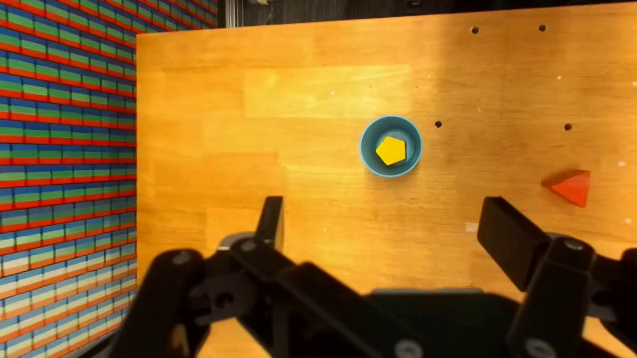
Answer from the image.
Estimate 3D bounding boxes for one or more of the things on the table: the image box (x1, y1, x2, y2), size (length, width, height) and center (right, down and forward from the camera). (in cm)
- red triangular block: [542, 170, 590, 208], [4.7, 3.8, 4.2], [31.4, 0.5, 45.9] cm
- blue bowl: [359, 116, 423, 178], [8.0, 7.9, 4.5], [10.5, -4.5, 51.6] cm

